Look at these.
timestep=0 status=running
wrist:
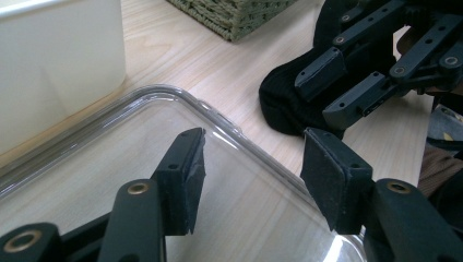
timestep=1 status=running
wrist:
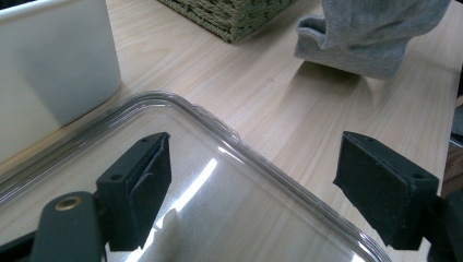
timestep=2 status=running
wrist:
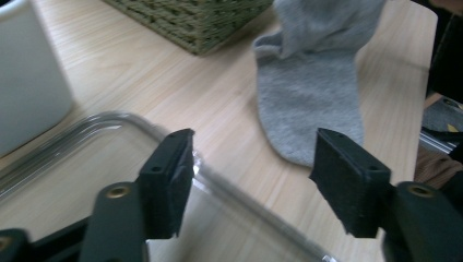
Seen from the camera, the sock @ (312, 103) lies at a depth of 179 mm.
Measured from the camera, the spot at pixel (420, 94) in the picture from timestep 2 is 247 mm away.
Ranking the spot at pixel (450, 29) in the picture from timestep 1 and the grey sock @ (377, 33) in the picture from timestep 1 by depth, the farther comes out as the spot at pixel (450, 29) in the picture from timestep 1.
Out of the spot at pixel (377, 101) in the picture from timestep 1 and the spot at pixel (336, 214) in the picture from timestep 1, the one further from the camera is the spot at pixel (377, 101) in the picture from timestep 1.
